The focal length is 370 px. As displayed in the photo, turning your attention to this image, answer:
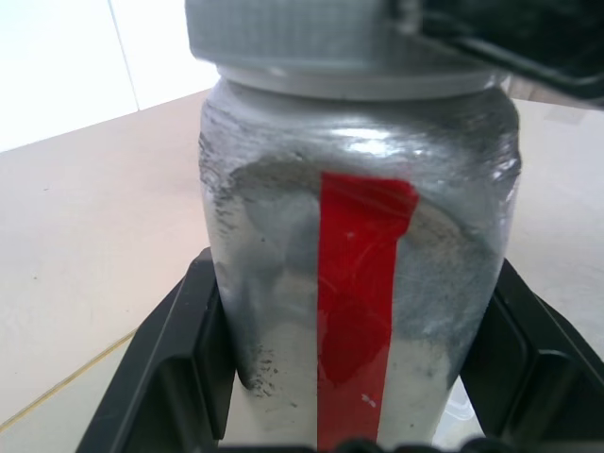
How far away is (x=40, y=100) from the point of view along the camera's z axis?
1.661 feet

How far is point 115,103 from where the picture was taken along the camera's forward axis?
1.933 ft

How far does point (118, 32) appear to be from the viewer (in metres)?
0.56

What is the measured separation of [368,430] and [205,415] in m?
0.03

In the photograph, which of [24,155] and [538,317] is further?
[24,155]

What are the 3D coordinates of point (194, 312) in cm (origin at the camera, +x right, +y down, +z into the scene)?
(-1.9, 1.5, 6.4)

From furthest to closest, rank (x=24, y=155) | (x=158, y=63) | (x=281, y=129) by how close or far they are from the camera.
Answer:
(x=158, y=63) → (x=24, y=155) → (x=281, y=129)

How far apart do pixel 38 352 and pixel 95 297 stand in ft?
0.16

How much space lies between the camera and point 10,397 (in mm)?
199

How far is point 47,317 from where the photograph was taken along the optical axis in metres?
0.24

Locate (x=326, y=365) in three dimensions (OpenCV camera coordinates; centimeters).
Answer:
(0.4, 2.3, 6.2)

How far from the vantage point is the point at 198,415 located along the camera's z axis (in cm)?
6.4

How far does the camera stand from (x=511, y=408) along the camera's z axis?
63mm

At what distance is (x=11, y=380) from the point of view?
0.21m

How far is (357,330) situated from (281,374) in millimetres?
18

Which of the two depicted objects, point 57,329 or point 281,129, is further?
point 57,329

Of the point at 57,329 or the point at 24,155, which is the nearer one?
the point at 57,329

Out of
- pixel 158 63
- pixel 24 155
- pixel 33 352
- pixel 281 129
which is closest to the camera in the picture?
pixel 281 129

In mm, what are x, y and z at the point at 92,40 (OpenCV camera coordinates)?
(-313, -274, 533)

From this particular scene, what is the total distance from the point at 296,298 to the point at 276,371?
17mm

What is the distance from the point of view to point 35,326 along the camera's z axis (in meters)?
0.24

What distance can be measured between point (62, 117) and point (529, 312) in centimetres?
64.0
